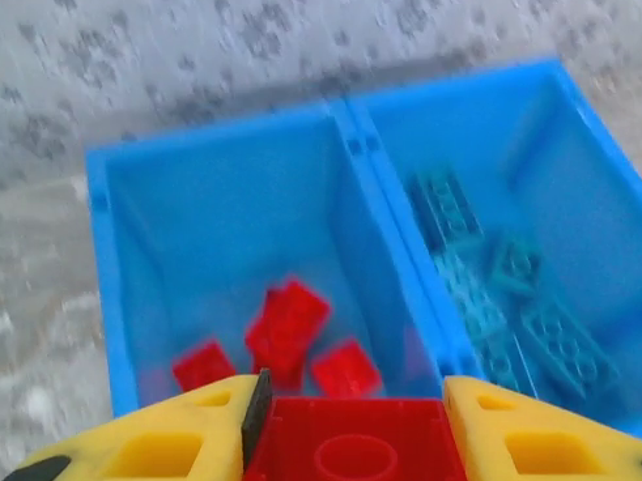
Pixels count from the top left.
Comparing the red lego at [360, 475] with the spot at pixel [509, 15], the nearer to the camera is the red lego at [360, 475].
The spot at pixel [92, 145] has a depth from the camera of 0.41 m.
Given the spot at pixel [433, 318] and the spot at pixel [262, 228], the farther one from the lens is the spot at pixel [262, 228].
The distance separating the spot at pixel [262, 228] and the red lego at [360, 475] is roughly 0.31 m.
